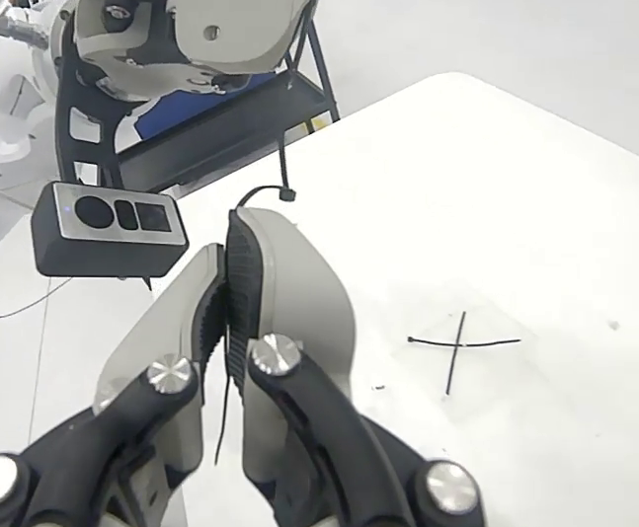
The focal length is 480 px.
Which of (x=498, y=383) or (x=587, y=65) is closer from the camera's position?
(x=498, y=383)

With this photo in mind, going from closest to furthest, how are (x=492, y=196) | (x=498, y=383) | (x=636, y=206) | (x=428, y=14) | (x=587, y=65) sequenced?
(x=498, y=383) → (x=636, y=206) → (x=492, y=196) → (x=587, y=65) → (x=428, y=14)

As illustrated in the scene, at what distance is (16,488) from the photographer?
0.062 m

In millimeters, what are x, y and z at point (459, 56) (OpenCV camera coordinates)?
(621, -907, 2199)

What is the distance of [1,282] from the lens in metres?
2.102

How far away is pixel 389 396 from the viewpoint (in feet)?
1.515

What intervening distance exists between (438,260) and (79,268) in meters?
0.435

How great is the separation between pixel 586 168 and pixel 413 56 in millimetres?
1929

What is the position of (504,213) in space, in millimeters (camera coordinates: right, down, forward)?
(207, -57, 585)

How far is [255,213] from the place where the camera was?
11.6 cm

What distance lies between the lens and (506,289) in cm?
51.5

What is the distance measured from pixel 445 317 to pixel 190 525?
313 mm

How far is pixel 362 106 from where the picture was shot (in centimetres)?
214.1

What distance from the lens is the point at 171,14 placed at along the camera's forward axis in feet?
0.535

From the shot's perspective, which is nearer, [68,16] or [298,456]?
[298,456]

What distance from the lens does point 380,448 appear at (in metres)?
0.078

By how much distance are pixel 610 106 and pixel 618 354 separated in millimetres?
1585

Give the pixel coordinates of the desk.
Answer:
(555, 219)
